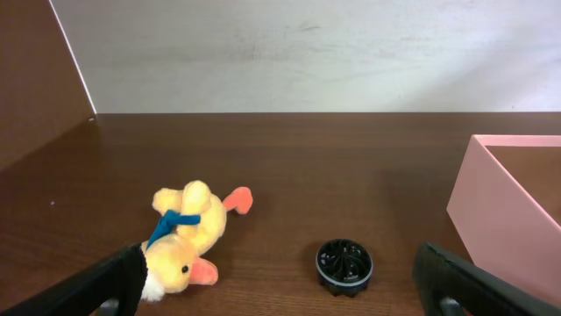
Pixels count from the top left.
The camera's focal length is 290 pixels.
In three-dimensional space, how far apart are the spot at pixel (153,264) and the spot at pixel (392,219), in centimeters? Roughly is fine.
26

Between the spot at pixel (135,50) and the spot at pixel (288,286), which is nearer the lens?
spot at pixel (288,286)

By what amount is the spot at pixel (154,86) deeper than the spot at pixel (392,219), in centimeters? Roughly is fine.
30

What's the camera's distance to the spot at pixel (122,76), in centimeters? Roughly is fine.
64

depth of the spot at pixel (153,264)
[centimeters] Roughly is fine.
24

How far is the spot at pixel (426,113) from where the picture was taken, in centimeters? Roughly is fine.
58

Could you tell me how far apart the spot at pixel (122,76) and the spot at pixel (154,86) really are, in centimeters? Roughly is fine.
8

